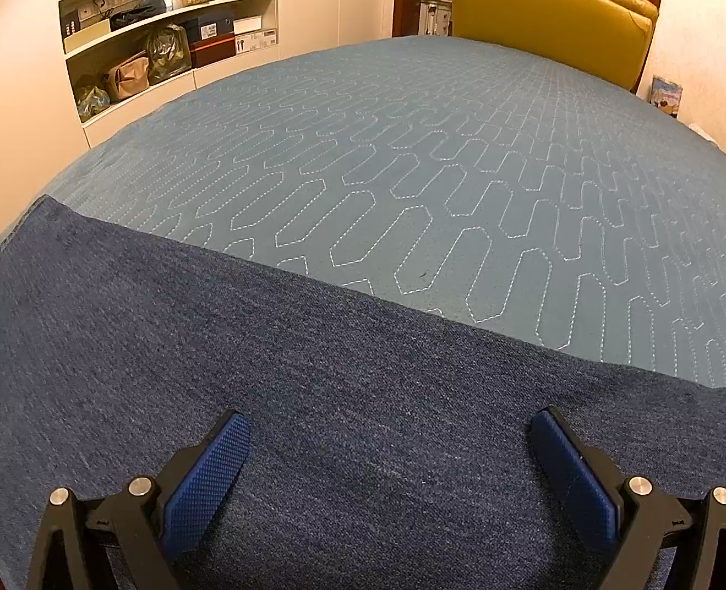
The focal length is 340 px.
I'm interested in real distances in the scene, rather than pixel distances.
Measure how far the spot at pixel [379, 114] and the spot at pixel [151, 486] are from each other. around 39.2 cm
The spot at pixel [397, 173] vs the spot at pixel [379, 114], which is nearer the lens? the spot at pixel [397, 173]
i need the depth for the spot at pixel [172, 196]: around 25.6 cm
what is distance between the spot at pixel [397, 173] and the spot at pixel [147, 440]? around 24.7 cm
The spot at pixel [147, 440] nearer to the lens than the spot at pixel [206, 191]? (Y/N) Y
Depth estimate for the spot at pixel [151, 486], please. around 6.7 cm
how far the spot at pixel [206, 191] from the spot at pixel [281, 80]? around 36.9 cm
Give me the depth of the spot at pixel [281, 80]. around 49.1 cm
